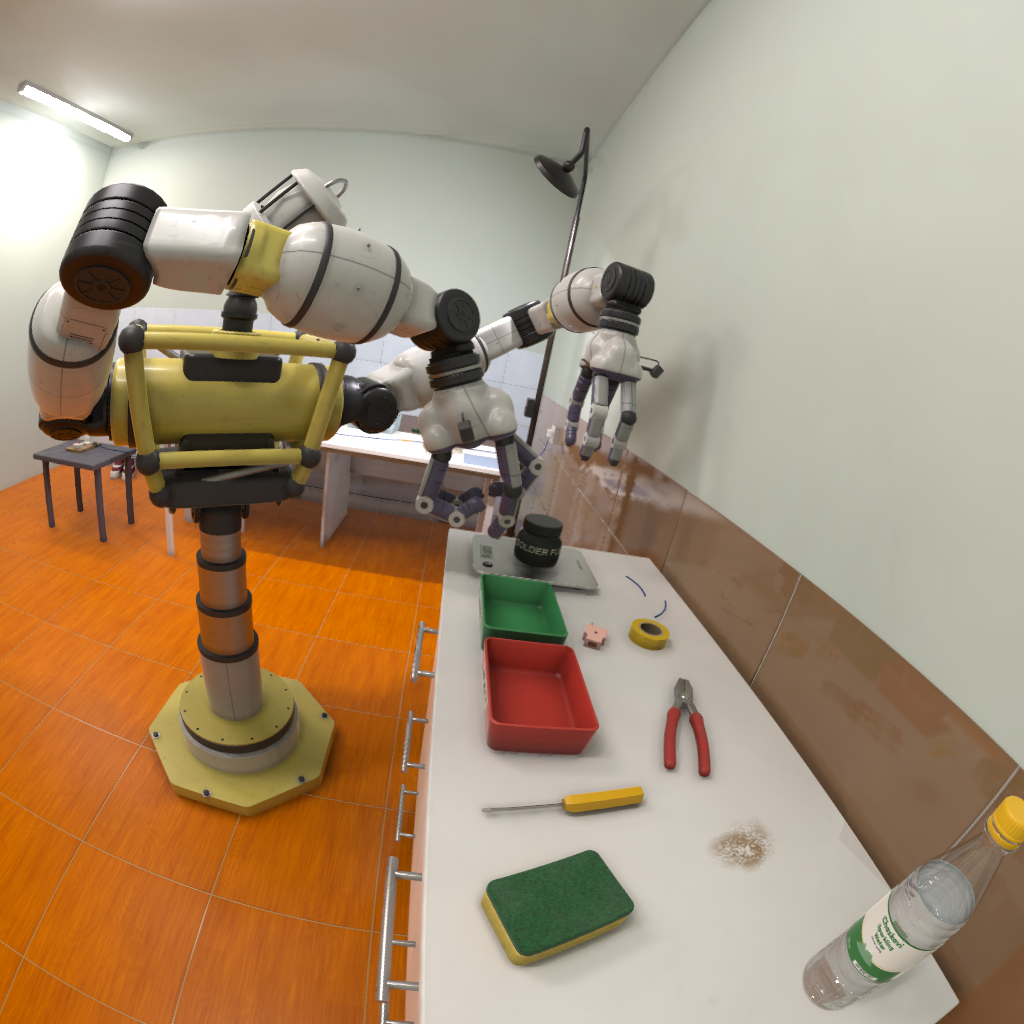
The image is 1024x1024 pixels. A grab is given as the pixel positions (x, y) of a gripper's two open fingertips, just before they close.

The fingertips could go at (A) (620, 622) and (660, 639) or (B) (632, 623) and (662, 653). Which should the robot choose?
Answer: B

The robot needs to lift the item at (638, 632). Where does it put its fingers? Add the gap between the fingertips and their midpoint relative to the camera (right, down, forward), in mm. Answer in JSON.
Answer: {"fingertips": [[623, 629], [672, 646]], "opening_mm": 81, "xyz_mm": [208, 193, 704]}

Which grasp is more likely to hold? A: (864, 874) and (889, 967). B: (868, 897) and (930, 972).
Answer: B

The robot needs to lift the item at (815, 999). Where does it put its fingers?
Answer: [[887, 878], [946, 955]]

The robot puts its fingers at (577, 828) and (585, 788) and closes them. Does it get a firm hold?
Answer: Yes

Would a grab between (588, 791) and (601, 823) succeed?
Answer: Yes

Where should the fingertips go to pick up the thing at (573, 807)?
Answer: [[588, 787], [609, 825]]

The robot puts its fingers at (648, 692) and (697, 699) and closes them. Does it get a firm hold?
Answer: No

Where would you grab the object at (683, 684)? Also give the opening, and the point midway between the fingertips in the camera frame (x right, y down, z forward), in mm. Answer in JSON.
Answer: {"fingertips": [[656, 720], [713, 756]], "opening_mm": 83, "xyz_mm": [199, 261, 492]}

